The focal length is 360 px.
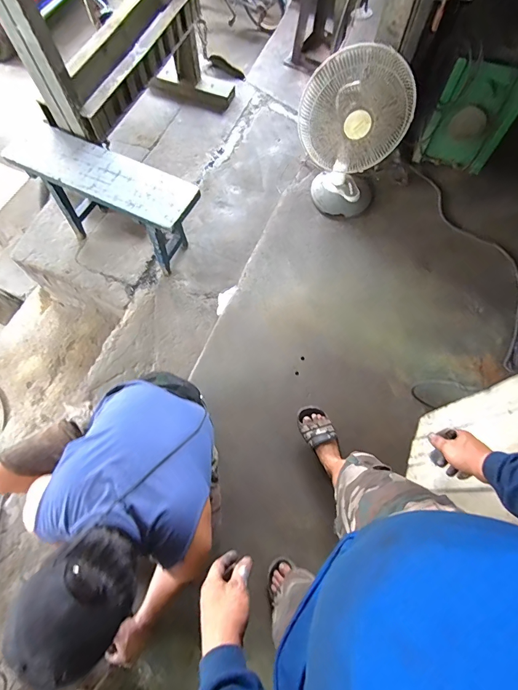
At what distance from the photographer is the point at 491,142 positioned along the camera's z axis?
158.2cm

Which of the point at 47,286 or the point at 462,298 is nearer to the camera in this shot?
the point at 462,298

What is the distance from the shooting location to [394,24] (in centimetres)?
132.1

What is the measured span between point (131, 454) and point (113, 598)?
28.7 centimetres

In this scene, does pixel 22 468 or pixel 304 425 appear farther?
pixel 304 425

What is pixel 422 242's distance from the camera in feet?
5.40

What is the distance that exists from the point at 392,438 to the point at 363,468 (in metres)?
0.63

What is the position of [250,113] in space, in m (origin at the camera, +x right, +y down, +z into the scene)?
(-0.054, -1.457, 2.290)

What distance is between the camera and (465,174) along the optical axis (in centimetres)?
170.0

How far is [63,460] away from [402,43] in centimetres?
178.0

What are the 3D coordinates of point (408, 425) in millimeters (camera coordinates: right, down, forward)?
(578, 313, 1362)

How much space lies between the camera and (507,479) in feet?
1.61

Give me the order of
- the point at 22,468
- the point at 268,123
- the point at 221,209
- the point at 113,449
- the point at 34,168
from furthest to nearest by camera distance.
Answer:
the point at 268,123 → the point at 221,209 → the point at 34,168 → the point at 22,468 → the point at 113,449

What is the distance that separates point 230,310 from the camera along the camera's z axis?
5.005 ft

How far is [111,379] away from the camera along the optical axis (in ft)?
5.55

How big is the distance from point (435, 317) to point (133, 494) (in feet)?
4.52

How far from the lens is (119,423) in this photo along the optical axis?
907mm

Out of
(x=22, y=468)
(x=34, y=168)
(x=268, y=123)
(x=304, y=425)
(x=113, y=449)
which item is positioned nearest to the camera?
(x=113, y=449)

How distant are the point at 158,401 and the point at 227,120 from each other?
79.84 inches

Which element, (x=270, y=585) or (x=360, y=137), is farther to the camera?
(x=360, y=137)

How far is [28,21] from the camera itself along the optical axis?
124.5 centimetres

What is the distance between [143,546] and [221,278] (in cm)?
136.9

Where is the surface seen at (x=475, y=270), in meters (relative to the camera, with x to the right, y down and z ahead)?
(0.966, -0.329, 1.582)
